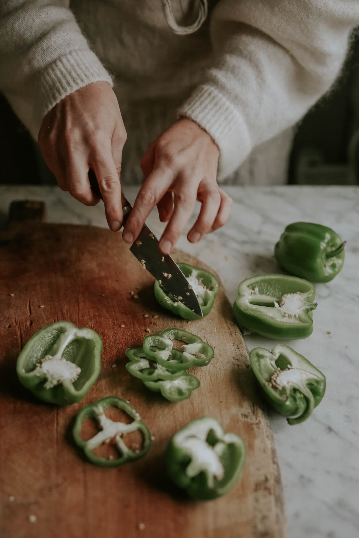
1. How far into the scene is the knife, counting from the camera? I need it in centimetres. Digits only.
54.0
2. I need to know if the knitted cuff at (219, 126) is closer than 50 cm to the camera.
No.
3. distance from the knitted cuff at (219, 126) to the knife at (156, 257)? I need it in centimetres. Digits only.
15.8
4. camera to the surface at (258, 241) distance pls
I need it in centimetres. Digits only.
68.6
5. If you measured straight from the surface at (206, 381) to the surface at (232, 423) with a ruler, what would you get? I need it in centimetres. Digits only.
4.5
6. Tell me if the surface at (232, 423) is farther away than the surface at (260, 98).
No.
